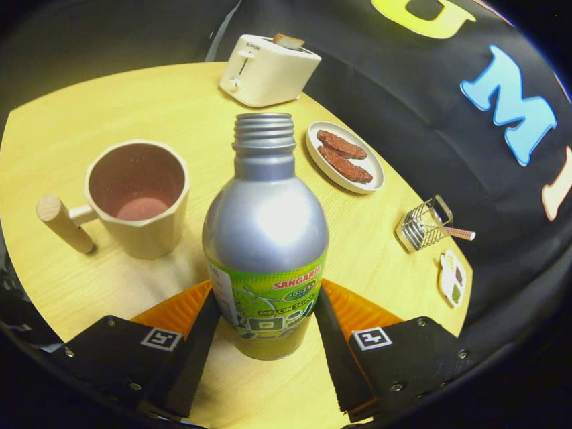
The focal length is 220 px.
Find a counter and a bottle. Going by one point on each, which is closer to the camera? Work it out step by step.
Counter: pixel (154, 101), depth ~ 36.0 cm
Bottle: pixel (266, 235), depth ~ 8.2 cm
Comparison: 8.2 < 36.0
Closer to the camera: bottle
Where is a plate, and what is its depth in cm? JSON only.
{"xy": [344, 157], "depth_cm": 40.0}
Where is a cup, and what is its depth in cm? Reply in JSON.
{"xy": [138, 198], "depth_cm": 19.5}
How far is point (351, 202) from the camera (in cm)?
35.3
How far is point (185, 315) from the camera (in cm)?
9.3
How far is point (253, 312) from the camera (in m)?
0.095
